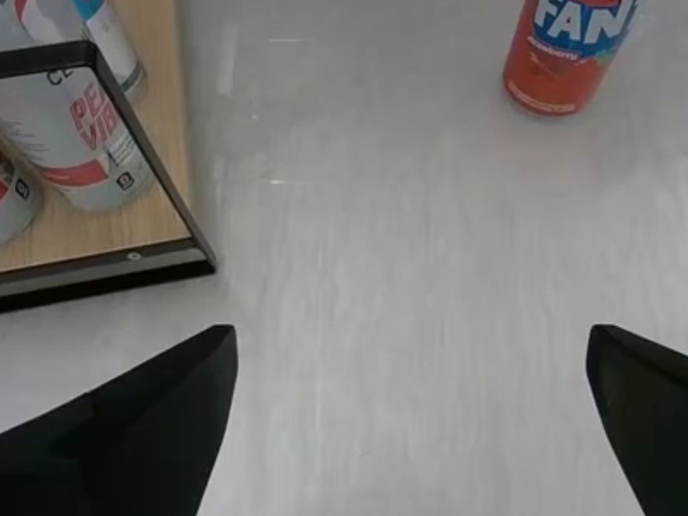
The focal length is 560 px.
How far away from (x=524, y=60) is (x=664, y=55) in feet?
0.447

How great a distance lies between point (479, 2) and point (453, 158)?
0.151 metres

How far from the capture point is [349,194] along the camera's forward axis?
36.1cm

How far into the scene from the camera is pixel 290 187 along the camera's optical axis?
0.364 m

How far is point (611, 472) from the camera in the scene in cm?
28.8

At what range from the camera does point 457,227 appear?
1.145 feet

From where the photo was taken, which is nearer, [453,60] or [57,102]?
[57,102]

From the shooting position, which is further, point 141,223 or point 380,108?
point 380,108

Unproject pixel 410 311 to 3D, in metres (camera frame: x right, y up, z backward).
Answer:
(0.040, -0.031, -0.327)

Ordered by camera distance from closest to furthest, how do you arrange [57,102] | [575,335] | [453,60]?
[57,102]
[575,335]
[453,60]

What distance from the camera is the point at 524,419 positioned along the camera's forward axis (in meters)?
0.300

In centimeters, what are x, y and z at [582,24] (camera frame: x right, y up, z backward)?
(13.4, 13.1, -30.6)

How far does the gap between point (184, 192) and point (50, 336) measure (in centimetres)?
11.6

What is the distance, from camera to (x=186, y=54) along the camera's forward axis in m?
0.413

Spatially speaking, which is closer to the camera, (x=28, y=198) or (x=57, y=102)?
(x=57, y=102)

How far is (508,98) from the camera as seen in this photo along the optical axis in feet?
1.282

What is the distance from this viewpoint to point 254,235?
350 millimetres

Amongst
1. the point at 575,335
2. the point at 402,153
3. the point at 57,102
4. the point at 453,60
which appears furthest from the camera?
the point at 453,60

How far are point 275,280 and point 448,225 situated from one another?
113 mm

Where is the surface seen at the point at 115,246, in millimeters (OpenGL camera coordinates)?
(-121, 7, -298)

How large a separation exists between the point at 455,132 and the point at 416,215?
71 millimetres

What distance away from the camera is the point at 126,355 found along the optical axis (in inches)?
12.60

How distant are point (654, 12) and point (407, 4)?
7.62 inches
